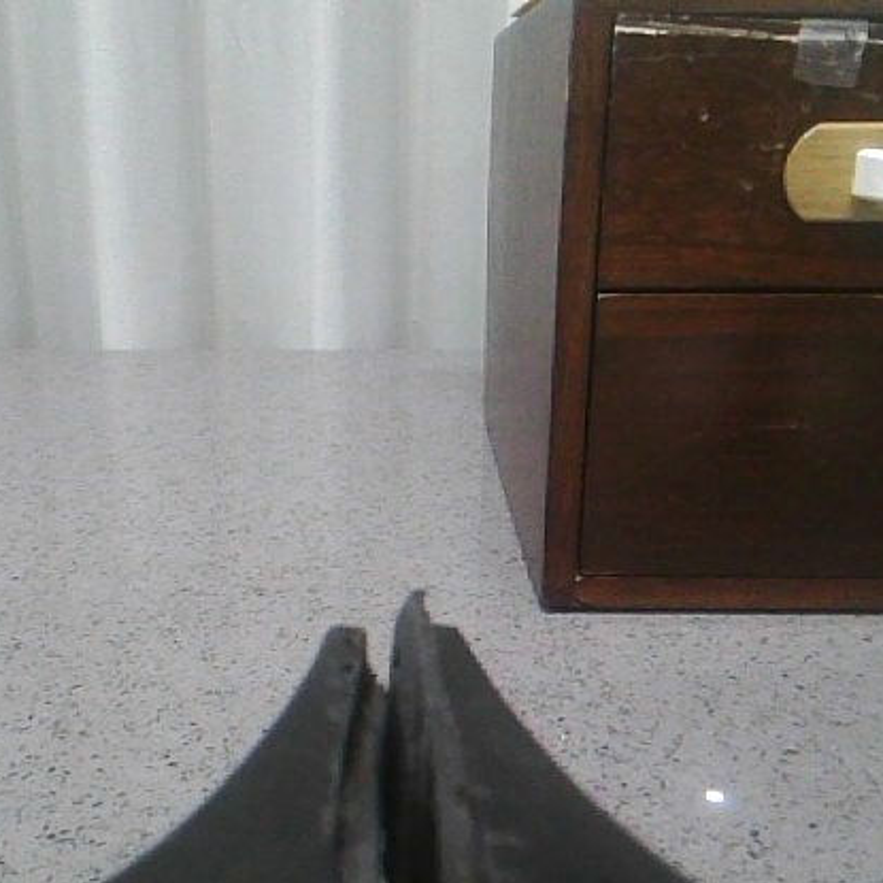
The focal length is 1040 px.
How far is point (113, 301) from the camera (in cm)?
77.8
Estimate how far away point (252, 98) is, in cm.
72.6
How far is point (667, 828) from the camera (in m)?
0.26
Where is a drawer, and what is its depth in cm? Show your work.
Pixel: (775, 435)
Endpoints: (827, 294), (827, 577)
Apparent size = 577 - 294 = 283 px
Actual size: about 9.9 cm
Distance from the camera = focal length * actual size / apparent size = 1040 * 9.9 / 283 = 36.4 cm
